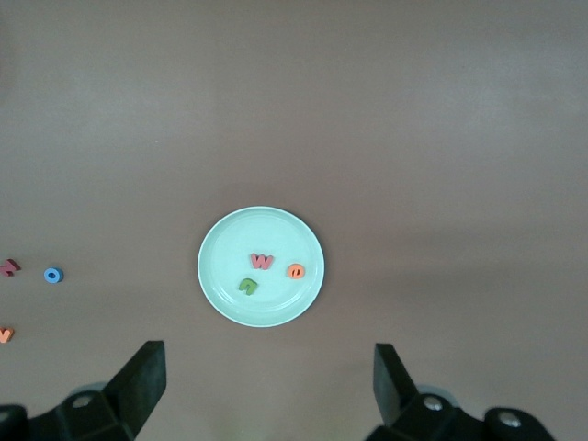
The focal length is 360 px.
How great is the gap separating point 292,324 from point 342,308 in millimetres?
88

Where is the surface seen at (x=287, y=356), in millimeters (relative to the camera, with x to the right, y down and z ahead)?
(-16, 233, 612)

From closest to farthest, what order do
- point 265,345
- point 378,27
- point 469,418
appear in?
point 469,418 → point 378,27 → point 265,345

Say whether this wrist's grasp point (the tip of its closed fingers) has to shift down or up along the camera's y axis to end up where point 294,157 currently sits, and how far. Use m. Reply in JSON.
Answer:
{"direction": "up", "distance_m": 0.159}

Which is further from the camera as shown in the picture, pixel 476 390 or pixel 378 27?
pixel 476 390

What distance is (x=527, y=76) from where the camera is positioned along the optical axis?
53.3cm

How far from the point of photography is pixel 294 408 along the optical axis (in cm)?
63.0

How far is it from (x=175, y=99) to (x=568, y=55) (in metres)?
0.593

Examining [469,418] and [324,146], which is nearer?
[469,418]

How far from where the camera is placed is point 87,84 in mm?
527

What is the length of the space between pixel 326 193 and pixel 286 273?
145 millimetres

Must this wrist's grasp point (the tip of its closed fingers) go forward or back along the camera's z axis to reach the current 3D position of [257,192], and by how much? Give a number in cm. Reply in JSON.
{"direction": "forward", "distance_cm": 39.6}

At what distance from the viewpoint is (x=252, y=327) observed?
60.3 centimetres

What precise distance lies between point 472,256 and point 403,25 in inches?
14.80

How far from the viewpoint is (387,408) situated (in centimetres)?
12.7

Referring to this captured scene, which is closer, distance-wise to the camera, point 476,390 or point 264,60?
point 264,60

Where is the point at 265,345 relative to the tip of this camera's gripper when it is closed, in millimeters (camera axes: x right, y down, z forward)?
(-41, 153, 444)

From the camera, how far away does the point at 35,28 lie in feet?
1.681

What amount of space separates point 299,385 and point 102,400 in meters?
0.566

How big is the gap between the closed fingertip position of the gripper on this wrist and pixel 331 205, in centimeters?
41.5

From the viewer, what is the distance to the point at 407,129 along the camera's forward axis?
0.545m

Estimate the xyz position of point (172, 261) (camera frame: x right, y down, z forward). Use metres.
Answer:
(-0.203, 0.064, 0.580)

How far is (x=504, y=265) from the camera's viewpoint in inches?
22.97

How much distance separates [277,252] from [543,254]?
0.437 metres

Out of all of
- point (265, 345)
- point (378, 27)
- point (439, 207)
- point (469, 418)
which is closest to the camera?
point (469, 418)

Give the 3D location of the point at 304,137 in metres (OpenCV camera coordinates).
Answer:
(0.013, -0.130, 0.545)

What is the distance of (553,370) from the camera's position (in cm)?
61.6
